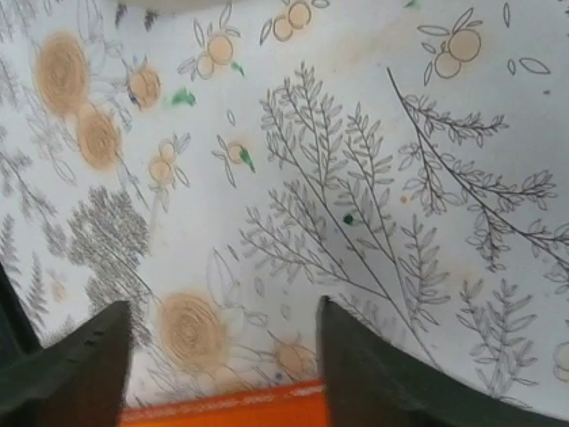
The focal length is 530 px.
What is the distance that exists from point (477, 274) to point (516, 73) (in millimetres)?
65

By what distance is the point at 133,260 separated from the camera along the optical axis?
0.26 meters

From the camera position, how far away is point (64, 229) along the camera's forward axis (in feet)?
0.91

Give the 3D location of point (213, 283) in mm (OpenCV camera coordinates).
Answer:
(-32, 32, 237)

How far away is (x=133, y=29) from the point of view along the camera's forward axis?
241 mm

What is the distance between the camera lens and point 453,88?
0.18 m

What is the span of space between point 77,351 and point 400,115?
0.450 feet

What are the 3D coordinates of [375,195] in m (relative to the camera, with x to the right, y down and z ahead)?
(0.033, -0.006, 0.199)

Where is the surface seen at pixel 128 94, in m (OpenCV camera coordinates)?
(-0.074, -0.056, 0.247)

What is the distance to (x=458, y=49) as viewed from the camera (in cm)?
18.2

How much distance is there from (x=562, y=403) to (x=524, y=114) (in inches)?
3.69

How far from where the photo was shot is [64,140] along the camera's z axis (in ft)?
0.89

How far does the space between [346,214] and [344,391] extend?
9.8cm

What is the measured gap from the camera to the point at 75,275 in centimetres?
27.9

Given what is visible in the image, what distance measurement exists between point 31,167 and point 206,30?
0.13 meters

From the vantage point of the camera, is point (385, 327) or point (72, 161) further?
point (72, 161)

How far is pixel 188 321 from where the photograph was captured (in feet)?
0.81

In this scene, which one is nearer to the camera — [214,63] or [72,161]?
[214,63]

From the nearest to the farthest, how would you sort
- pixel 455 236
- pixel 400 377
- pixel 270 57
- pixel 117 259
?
pixel 400 377
pixel 455 236
pixel 270 57
pixel 117 259

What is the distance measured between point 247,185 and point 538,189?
106 mm

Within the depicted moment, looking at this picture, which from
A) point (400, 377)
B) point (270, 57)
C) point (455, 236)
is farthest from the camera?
point (270, 57)

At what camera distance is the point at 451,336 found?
19.2 cm

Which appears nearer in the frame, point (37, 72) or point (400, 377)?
point (400, 377)
